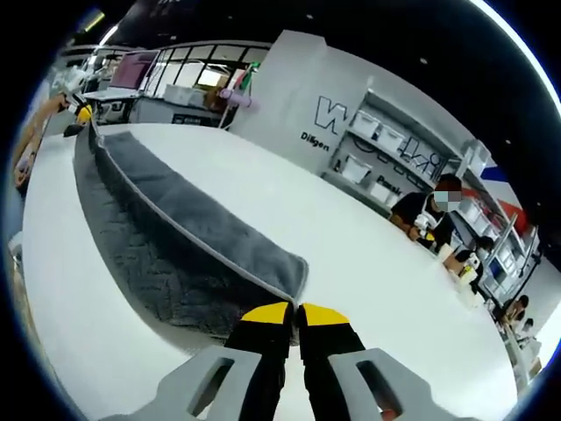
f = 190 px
From the camera, how far is the spot at pixel (x=377, y=149)? In feet, please. Format: JSON -> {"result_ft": 7.7}
Tell me how far into the scene the spot at pixel (x=254, y=131) sits, measured from the camera. In feet, please. Format: JSON -> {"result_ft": 8.6}
Depth check: is the spot at pixel (x=247, y=211) in front of the spot at pixel (x=302, y=98) from the camera's point of view? Format: JSON -> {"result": true}
